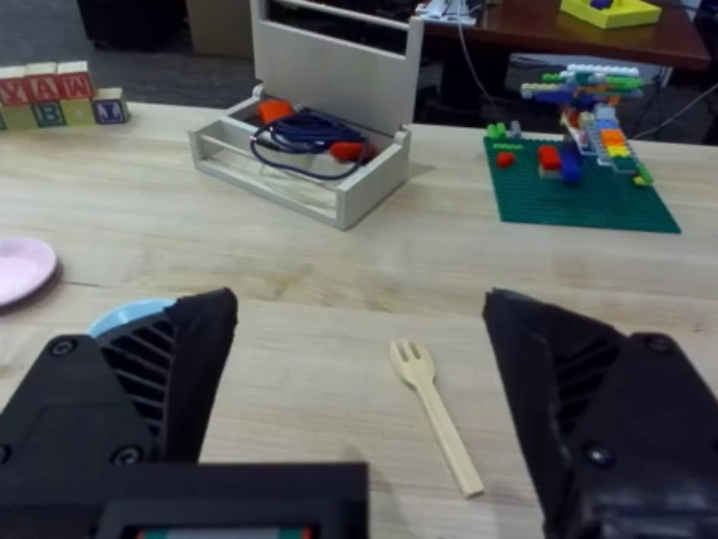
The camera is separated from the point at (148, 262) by 43cm.
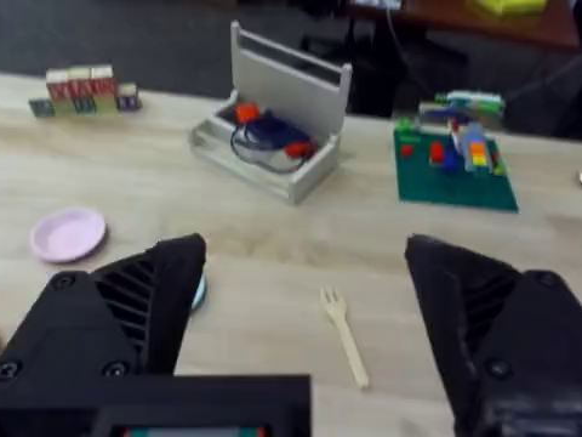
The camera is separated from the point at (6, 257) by 50cm.
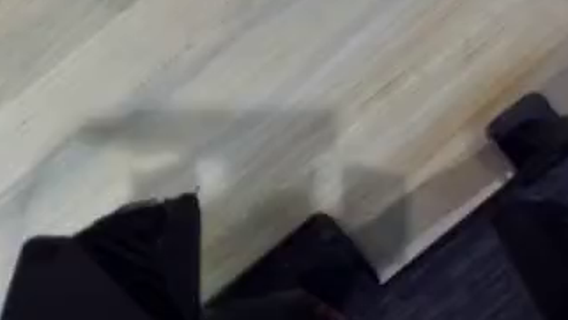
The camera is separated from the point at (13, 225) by 43cm.
